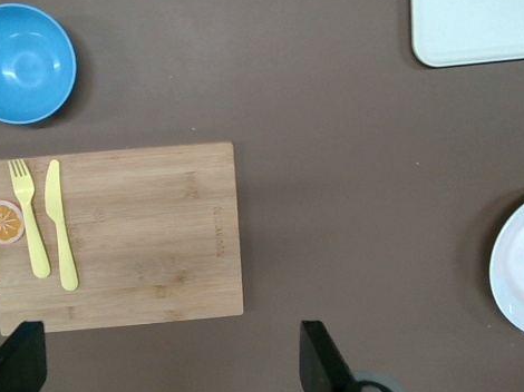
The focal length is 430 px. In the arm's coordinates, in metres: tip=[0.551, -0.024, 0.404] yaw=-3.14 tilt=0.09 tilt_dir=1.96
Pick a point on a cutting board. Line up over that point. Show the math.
Cutting board: pixel (114, 235)
Spot straight below the gripper: (182, 162)
Offset right in the image ~ -0.091 m
Offset up in the image ~ -0.094 m
Image right, in the arm's axes = (cos(yaw), sin(yaw)) = (cos(-3.14), sin(-3.14)) = (-1.000, -0.002)
Image up, in the arm's axes = (-sin(yaw), cos(yaw)) = (0.002, -1.000)
Move = offset right * image right + offset up * image up = -0.091 * (-1.000, -0.002) + (-0.094) * (0.002, -1.000) = (0.091, 0.094) m
New position = tip + move = (0.551, -0.024) + (0.091, 0.094) = (0.642, 0.070) m
Distance to move = sqrt(0.091**2 + 0.094**2) = 0.131 m
Lined up before the move (within 0.02 m)? 0.131 >= 0.02, so no
